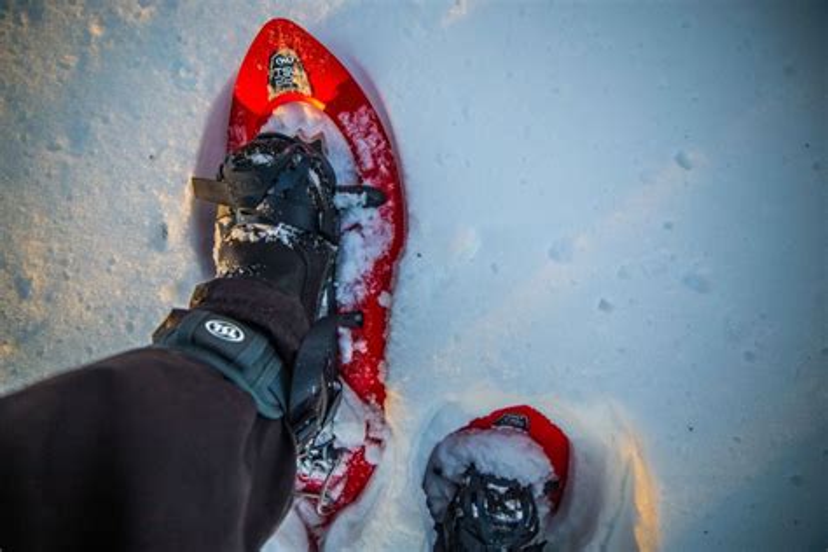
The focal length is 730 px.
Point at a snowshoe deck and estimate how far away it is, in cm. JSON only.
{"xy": [378, 173], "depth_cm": 74.8}
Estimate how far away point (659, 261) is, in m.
0.713
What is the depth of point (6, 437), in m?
0.397
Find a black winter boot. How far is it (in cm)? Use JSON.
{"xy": [278, 219], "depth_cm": 68.9}
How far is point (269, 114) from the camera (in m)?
0.774
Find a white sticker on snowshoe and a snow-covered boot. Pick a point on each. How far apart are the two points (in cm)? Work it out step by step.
White sticker on snowshoe: at (287, 74), depth: about 75.8 cm
Snow-covered boot: at (283, 259), depth: about 66.1 cm
Difference in the image plane: about 19.6 cm
Depth difference = 75.8 - 66.1 = 9.7 cm
Distance = sqrt(difference in the image plane^2 + depth difference^2) = sqrt(19.6^2 + 9.7^2) = 21.9 cm
